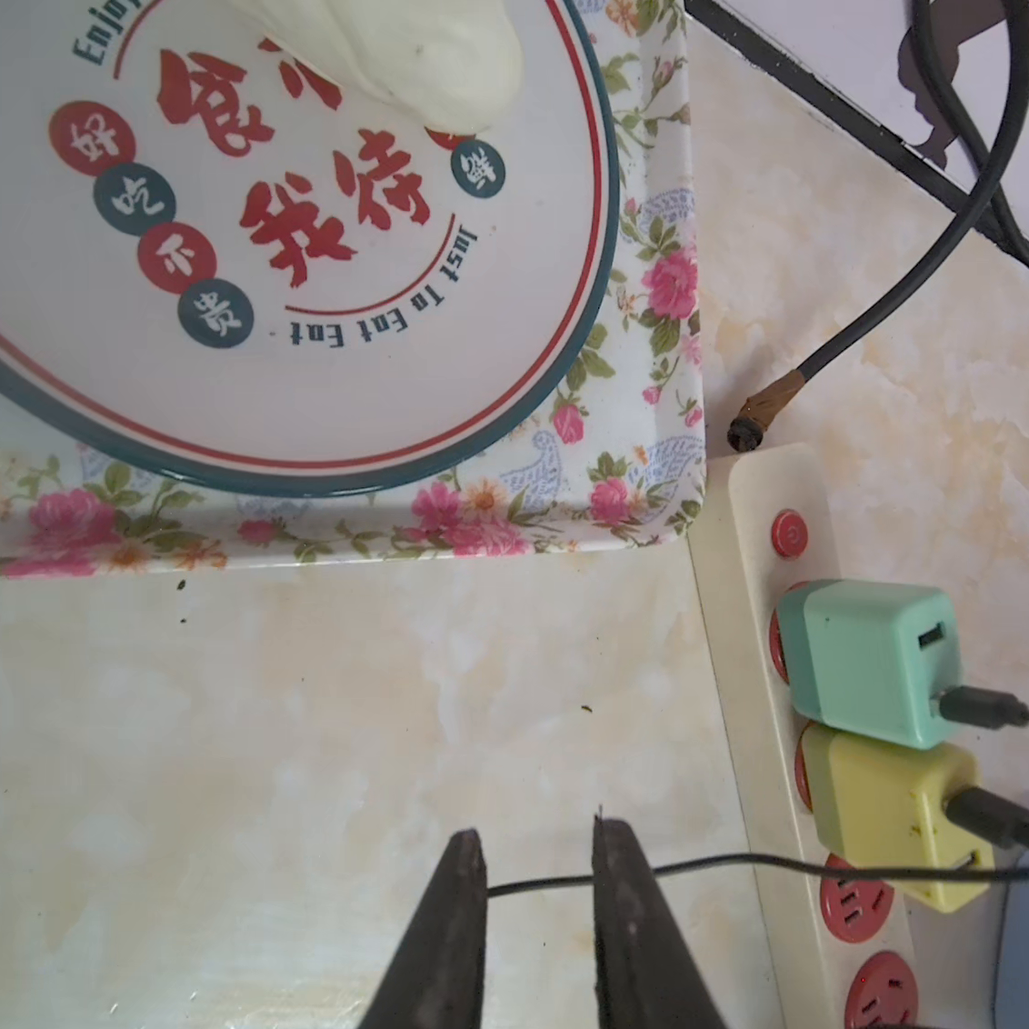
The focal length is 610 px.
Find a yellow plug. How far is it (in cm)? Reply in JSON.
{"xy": [890, 812], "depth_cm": 18.4}
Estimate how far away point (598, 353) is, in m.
0.227
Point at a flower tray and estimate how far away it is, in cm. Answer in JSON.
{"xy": [654, 444], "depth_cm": 23.5}
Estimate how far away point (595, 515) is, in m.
0.223
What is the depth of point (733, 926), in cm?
24.1
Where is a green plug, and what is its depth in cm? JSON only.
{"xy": [867, 657], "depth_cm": 18.2}
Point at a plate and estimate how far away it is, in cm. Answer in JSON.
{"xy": [314, 396], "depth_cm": 17.6}
